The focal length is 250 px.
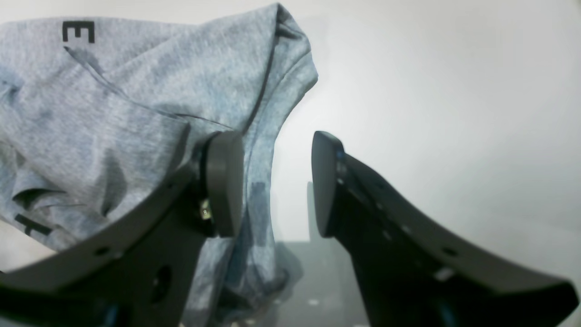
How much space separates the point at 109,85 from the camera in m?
0.164

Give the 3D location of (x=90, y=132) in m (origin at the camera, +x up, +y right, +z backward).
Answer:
(0.020, -0.129, -0.158)

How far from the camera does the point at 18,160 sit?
172mm

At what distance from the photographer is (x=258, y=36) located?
0.542 feet

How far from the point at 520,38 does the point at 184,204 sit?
0.258 metres

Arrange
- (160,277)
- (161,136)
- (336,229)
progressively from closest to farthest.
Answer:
1. (160,277)
2. (336,229)
3. (161,136)

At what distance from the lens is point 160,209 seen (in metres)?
0.068

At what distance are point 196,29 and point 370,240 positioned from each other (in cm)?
17.0

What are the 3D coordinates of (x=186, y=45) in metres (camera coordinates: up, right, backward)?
(0.078, -0.069, -0.164)

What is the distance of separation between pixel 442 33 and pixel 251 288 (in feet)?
0.751

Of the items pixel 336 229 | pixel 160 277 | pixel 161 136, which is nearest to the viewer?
pixel 160 277

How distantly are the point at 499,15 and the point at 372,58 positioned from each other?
0.103 metres

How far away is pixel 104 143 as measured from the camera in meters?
0.145

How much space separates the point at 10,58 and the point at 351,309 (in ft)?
1.076

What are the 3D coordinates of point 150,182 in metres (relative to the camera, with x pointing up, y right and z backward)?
(-0.011, -0.085, -0.150)

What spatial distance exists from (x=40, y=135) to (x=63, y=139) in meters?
0.023

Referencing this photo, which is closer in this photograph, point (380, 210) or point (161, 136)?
point (380, 210)

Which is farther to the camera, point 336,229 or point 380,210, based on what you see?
point 336,229

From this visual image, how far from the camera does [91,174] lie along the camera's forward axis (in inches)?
5.83

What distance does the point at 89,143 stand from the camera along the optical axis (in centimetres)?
15.6

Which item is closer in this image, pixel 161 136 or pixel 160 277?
pixel 160 277

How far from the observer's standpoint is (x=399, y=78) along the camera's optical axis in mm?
187

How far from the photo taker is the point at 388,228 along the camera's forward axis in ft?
0.206
